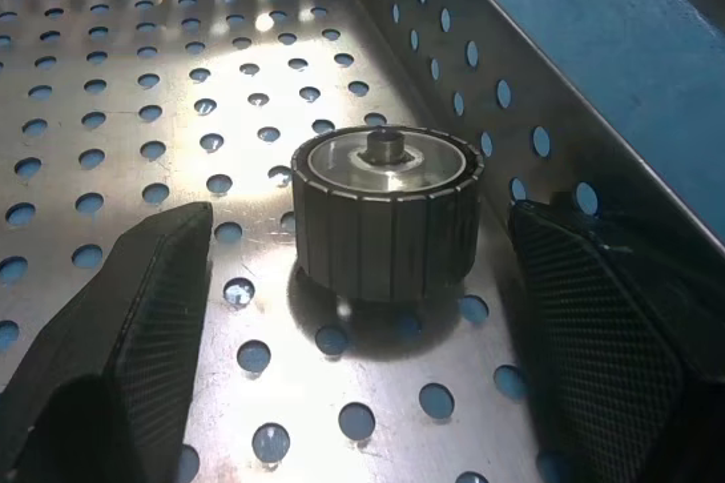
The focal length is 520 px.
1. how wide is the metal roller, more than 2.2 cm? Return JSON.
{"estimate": true}
